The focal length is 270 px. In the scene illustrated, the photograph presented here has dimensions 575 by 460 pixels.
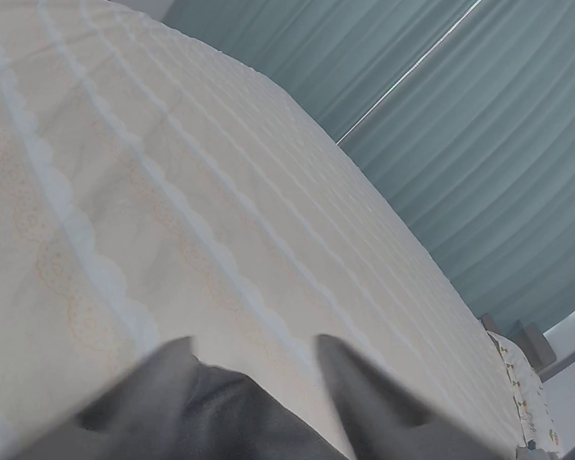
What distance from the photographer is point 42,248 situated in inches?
3.52

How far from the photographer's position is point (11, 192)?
8.6 centimetres

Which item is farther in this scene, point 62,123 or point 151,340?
point 62,123

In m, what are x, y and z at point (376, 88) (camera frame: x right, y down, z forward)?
(0.480, -0.720, 1.250)

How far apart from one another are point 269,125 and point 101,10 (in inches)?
14.44

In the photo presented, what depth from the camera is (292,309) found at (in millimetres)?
199

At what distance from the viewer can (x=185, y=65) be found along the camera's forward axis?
0.378m

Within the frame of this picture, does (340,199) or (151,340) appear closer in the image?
(151,340)

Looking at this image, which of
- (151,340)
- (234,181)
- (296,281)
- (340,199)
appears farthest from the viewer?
(340,199)

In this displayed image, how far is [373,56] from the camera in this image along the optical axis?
3.944 ft

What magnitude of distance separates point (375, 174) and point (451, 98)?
56.1 centimetres

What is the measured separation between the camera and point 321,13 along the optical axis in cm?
120.9

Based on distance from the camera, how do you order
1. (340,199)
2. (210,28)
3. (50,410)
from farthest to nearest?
(210,28) > (340,199) > (50,410)

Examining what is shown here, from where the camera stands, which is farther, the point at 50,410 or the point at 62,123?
the point at 62,123

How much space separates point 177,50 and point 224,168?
0.338 meters

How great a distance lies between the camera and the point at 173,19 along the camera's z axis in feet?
4.907

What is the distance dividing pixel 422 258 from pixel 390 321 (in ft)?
2.039

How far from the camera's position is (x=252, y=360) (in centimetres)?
14.5

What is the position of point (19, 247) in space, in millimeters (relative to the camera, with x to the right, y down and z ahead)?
(-114, 10, 81)

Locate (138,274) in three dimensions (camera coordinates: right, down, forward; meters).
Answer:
(-0.075, 0.024, 0.123)

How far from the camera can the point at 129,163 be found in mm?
160

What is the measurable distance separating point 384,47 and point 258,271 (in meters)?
1.471

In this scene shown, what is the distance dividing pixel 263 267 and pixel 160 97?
215 millimetres
